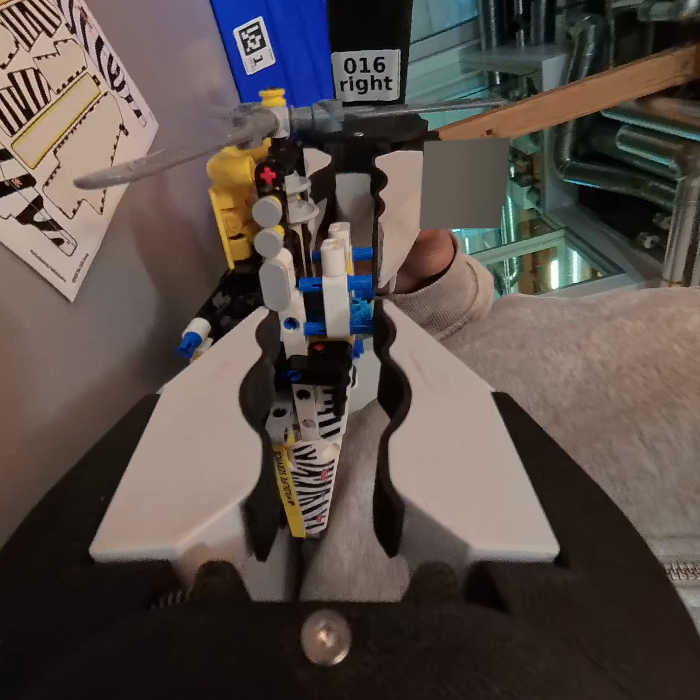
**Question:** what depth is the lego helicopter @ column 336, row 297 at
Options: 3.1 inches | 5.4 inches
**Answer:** 5.4 inches

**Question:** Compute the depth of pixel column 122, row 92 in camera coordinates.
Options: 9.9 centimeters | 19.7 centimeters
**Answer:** 19.7 centimeters

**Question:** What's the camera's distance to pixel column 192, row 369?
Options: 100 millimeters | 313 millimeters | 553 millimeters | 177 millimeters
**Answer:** 100 millimeters

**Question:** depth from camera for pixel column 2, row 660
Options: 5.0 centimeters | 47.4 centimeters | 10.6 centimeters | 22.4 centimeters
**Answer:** 5.0 centimeters

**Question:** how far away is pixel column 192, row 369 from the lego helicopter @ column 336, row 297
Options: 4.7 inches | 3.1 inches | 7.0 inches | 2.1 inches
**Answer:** 2.1 inches

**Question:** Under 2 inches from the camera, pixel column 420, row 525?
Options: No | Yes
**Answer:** No

